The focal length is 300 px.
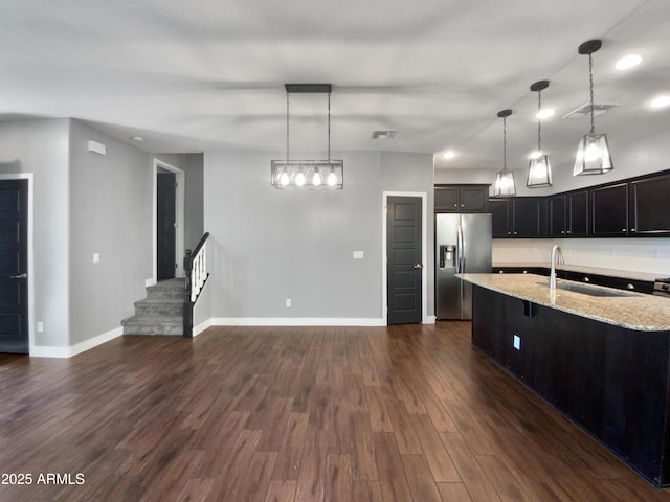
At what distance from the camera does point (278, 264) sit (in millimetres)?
4945

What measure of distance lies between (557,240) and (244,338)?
6.24m

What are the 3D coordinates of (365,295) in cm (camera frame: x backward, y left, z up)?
(-493, -51, -74)

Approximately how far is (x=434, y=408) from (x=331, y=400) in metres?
0.89

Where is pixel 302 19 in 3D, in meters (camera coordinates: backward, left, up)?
(-2.01, 0.22, 1.57)

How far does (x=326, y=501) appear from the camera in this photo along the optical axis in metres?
1.60

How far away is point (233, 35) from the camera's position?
2.14 metres

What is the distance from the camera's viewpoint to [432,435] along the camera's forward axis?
7.04 ft

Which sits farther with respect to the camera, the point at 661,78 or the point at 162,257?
the point at 162,257

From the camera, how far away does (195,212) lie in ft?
19.9

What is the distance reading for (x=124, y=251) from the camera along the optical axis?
4.54m

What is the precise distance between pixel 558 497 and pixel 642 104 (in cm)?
401

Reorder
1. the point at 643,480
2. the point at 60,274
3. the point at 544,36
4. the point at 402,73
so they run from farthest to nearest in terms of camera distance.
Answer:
1. the point at 60,274
2. the point at 402,73
3. the point at 544,36
4. the point at 643,480

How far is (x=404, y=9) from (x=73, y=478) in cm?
354

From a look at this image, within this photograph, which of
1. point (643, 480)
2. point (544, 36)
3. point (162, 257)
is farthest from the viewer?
point (162, 257)

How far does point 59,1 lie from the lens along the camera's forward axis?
185 cm

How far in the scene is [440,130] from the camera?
396 centimetres

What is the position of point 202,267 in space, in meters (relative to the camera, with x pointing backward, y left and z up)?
(-4.82, 2.15, -0.26)

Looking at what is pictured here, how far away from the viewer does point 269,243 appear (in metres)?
4.95

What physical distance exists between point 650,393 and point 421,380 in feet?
5.47

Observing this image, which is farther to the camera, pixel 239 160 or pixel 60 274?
pixel 239 160

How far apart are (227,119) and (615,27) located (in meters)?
3.61

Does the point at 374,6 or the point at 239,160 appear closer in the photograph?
the point at 374,6
